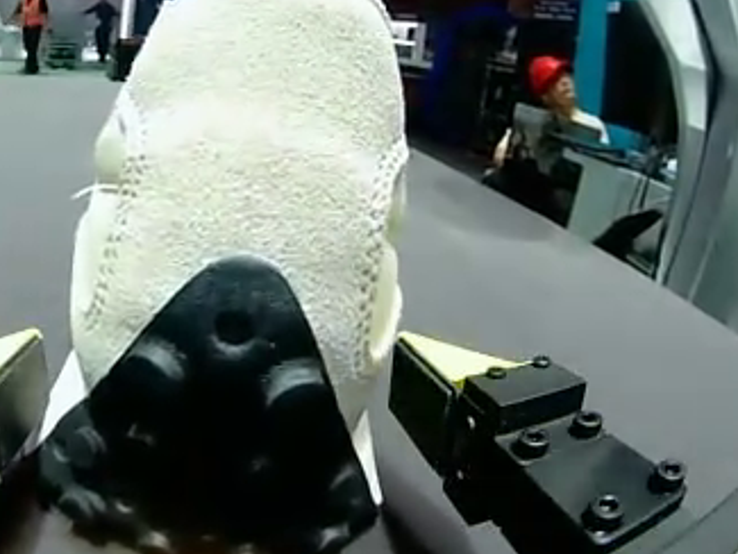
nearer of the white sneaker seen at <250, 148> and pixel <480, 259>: the white sneaker seen at <250, 148>
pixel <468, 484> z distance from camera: 8.4 centimetres
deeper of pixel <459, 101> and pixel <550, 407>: pixel <459, 101>
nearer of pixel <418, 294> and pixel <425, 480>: pixel <425, 480>
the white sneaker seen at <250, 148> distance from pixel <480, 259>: 24.6 centimetres
